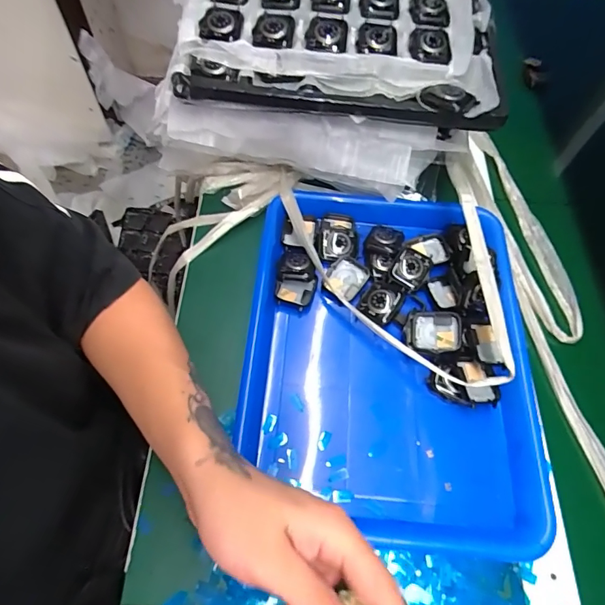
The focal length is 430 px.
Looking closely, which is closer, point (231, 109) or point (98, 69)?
point (231, 109)

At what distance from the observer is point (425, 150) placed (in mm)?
424

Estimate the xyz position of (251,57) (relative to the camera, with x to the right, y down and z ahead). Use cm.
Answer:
(-4.7, -22.3, 39.3)

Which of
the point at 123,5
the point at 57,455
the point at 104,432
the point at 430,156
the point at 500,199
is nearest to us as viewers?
the point at 57,455

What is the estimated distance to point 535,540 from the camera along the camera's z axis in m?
0.313

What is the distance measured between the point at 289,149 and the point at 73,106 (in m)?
1.168

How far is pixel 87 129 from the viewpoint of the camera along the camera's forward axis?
134.7cm

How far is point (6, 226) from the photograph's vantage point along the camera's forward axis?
11.02 inches

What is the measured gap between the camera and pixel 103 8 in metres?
1.417

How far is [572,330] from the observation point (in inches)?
17.04

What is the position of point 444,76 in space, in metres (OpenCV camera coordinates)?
(0.127, -0.202, 0.386)

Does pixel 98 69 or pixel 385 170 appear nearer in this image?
pixel 385 170

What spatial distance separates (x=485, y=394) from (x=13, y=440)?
14.33 inches

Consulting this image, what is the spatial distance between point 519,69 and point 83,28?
1124mm

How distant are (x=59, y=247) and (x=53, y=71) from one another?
1199 mm

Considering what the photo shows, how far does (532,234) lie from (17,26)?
1336mm

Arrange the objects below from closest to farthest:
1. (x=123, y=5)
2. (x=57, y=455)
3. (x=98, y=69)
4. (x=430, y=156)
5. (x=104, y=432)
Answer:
(x=57, y=455) < (x=104, y=432) < (x=430, y=156) < (x=98, y=69) < (x=123, y=5)

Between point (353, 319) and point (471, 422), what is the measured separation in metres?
0.139

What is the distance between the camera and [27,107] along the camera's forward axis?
48.86 inches

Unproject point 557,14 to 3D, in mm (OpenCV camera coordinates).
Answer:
(478, -541, 817)

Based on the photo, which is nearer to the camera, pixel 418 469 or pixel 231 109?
pixel 418 469

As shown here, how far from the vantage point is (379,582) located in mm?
208

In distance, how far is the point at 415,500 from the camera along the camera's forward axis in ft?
1.140
